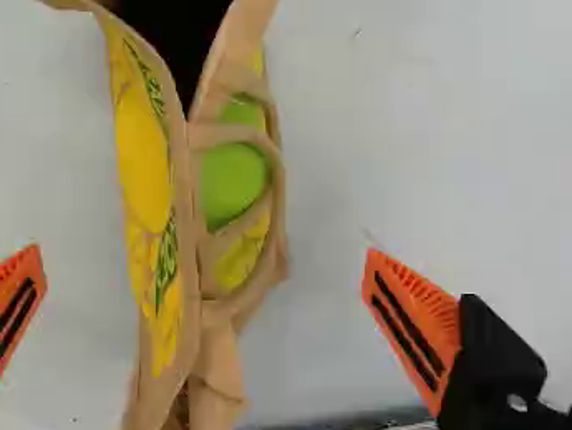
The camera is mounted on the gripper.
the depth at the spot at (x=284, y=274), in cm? 61.5 cm
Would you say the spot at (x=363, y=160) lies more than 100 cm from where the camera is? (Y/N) N
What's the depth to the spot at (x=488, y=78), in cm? 59.4 cm
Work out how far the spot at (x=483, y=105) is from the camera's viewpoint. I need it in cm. 60.4 cm
